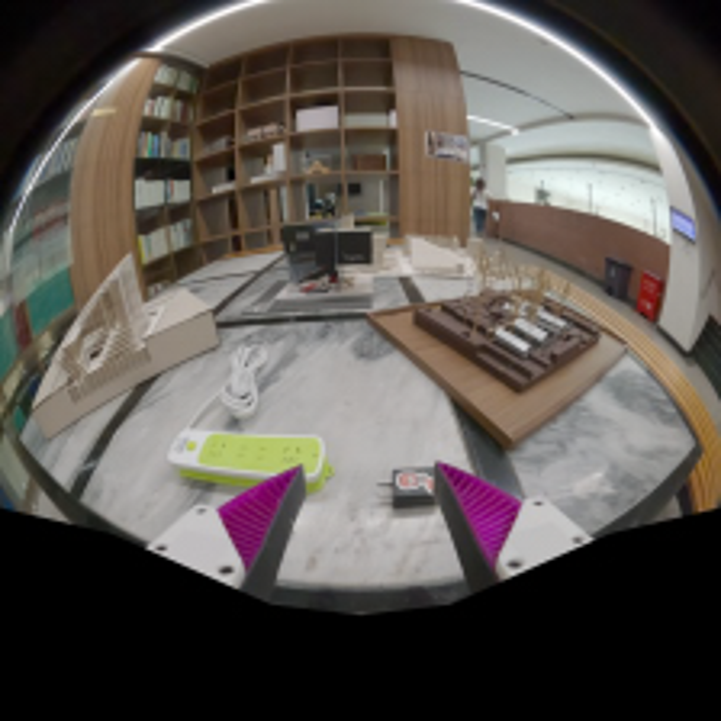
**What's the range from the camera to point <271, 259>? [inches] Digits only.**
57.1

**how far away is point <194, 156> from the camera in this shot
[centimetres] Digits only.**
204.5

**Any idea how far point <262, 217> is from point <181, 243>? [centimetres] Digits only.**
117.1

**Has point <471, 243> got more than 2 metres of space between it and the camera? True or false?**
false

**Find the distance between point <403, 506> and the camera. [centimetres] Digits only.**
25.3

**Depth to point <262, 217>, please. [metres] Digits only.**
3.047

